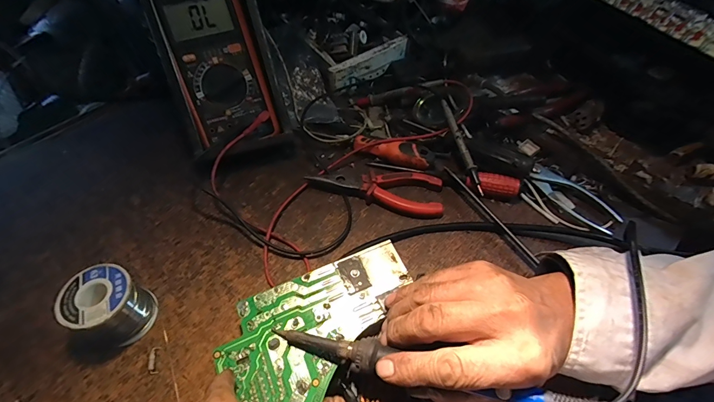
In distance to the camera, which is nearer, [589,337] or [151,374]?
[589,337]

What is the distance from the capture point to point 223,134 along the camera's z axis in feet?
1.306

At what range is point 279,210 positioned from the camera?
378mm

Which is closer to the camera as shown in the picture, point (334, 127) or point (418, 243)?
point (418, 243)

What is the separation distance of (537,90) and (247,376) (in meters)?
0.448

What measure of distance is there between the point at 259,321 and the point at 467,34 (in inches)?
20.29

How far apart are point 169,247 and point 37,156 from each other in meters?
0.237

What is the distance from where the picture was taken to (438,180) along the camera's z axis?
396 mm

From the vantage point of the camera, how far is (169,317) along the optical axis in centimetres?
31.5

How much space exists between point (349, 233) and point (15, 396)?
11.66 inches

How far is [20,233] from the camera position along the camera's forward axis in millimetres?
364

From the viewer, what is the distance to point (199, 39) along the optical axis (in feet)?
1.246

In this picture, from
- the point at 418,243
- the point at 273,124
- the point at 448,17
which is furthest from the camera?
the point at 448,17

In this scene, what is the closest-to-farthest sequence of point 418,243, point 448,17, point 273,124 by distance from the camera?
point 418,243 → point 273,124 → point 448,17

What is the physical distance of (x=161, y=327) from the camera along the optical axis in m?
0.309

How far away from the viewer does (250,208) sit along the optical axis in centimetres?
38.6

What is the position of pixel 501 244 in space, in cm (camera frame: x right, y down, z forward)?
(14.7, 4.4, 36.2)

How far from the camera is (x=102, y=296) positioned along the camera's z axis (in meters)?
0.277

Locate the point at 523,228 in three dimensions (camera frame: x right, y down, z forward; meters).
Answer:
(0.171, 0.028, 0.365)

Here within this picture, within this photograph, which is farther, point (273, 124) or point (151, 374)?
point (273, 124)

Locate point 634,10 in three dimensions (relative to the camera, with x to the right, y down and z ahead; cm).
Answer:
(31.9, -21.9, 41.4)

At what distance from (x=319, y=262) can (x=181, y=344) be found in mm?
135

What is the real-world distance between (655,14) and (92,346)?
2.139ft
